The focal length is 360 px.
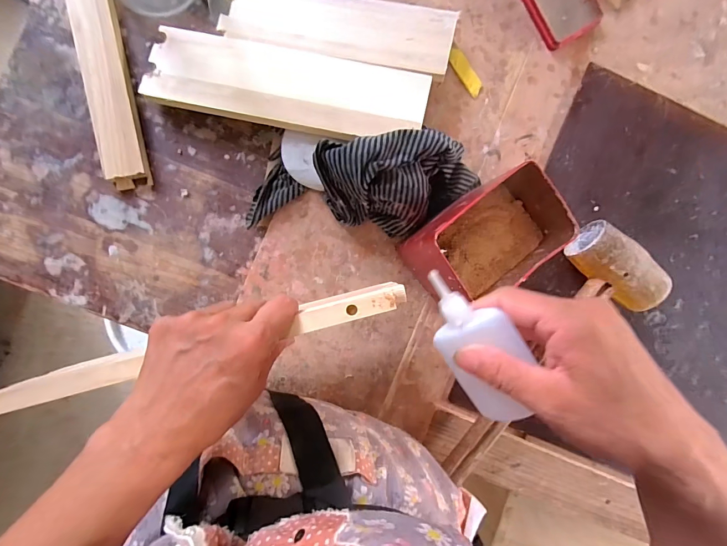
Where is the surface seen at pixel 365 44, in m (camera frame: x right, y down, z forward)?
(0.002, -0.264, 0.417)

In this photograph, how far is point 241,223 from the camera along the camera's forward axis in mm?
447

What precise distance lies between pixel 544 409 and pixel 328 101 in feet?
1.216

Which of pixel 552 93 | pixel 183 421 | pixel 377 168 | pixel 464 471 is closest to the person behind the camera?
pixel 183 421

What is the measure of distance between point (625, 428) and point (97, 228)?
0.531 metres

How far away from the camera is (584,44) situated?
0.445m

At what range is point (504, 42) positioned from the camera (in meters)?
0.443

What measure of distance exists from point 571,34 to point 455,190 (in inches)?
9.64

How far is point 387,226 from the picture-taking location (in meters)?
0.414

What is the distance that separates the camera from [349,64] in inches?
16.41

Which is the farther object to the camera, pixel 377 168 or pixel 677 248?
pixel 677 248

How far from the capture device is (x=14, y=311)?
106.4 centimetres

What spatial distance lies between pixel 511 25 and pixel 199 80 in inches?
14.93

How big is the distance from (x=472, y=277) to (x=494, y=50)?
0.986 ft

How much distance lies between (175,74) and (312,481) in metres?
0.448

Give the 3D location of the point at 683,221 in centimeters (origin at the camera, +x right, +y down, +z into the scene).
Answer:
(40.4, -6.5, 45.5)

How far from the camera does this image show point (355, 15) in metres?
0.420

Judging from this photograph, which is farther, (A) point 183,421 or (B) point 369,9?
(B) point 369,9

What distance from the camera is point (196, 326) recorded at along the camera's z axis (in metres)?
0.223

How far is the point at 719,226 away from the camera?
45.9 centimetres

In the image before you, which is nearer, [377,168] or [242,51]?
[377,168]

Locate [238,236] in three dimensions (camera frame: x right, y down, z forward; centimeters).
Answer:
(-15.5, -4.5, 44.8)

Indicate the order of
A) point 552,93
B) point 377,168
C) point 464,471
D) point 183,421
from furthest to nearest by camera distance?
point 552,93, point 464,471, point 377,168, point 183,421
